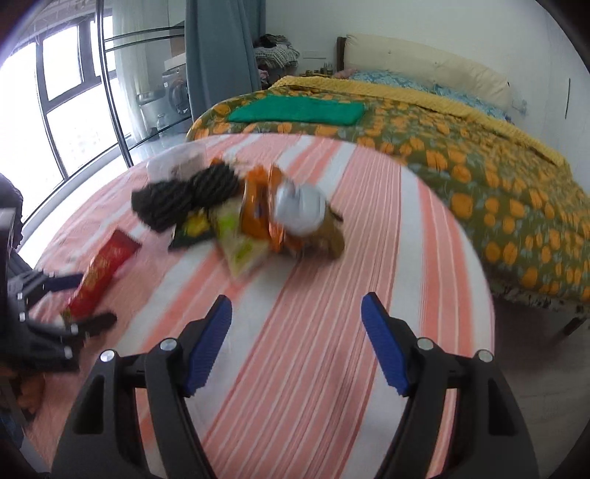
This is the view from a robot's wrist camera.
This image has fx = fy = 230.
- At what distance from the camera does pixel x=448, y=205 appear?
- About 13.6 inches.
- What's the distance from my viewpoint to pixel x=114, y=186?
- About 13.5 inches.
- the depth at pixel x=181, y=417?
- About 1.7 inches.
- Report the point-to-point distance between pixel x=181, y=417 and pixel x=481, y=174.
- About 21.4 inches.
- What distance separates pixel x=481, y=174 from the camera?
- About 13.1 inches.
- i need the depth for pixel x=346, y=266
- About 7.5 inches.
